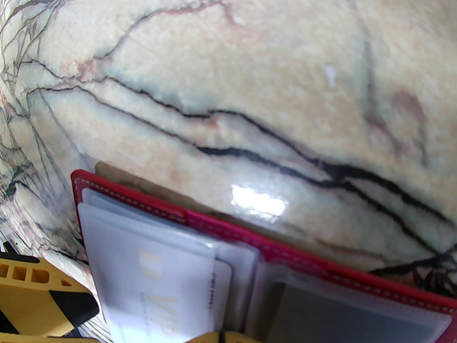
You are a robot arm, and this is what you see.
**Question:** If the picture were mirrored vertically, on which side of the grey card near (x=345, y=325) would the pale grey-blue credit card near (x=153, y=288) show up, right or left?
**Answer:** Left

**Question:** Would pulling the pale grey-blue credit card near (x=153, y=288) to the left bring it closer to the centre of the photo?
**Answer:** No

